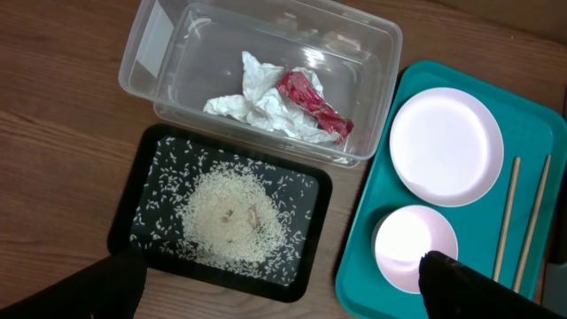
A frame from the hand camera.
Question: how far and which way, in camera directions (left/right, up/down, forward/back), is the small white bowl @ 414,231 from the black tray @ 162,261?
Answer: 37.5 centimetres to the right, 3.3 centimetres up, 3.9 centimetres forward

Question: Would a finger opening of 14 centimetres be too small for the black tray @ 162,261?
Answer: yes

